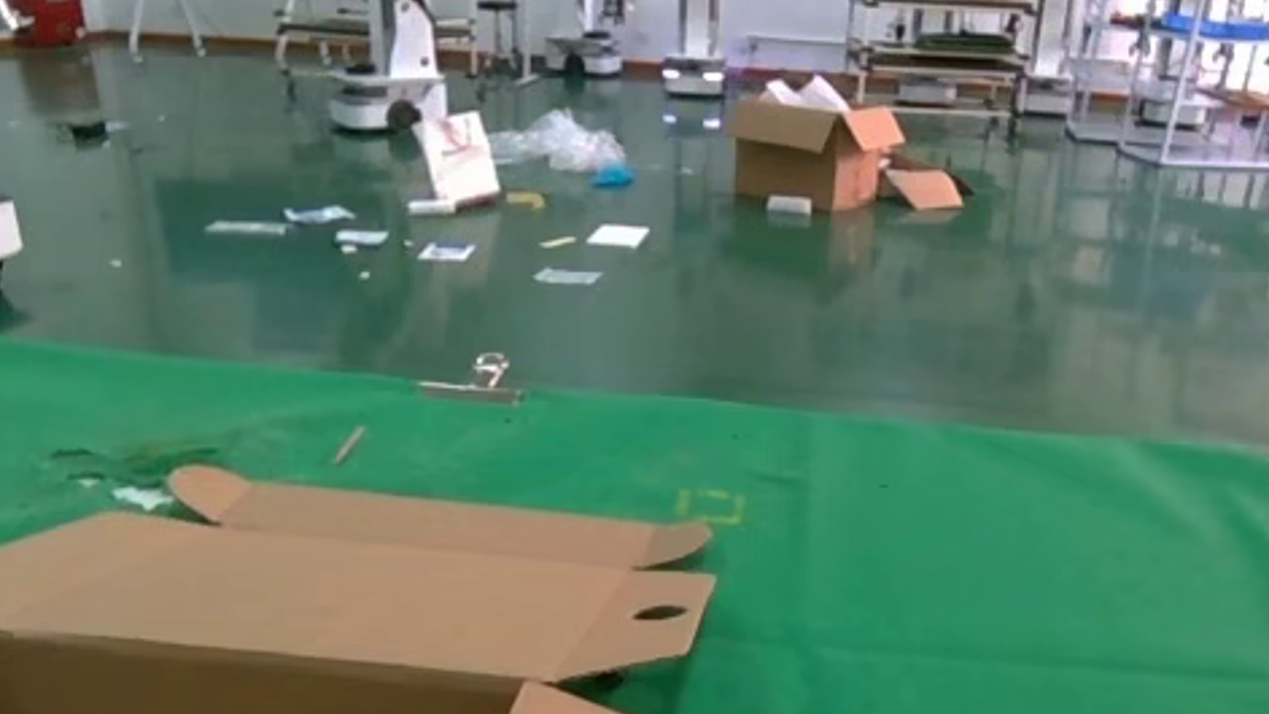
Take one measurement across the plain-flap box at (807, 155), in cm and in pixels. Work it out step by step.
Physical span ≈ 55.6 cm
Edges: (737, 151), (880, 161)
Span in the image = √((880 - 737)² + (161 - 151)²) = 143 px
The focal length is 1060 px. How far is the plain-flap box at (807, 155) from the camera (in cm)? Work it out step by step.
Depth = focal length · physical span / span in the image = 1060 · 55.6 / 143 = 412.1 cm
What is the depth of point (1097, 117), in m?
5.451
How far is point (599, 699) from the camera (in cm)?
46.2
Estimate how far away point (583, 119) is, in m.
5.092
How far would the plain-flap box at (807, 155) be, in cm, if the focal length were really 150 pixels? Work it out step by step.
Depth = focal length · physical span / span in the image = 150 · 55.6 / 143 = 58.3 cm
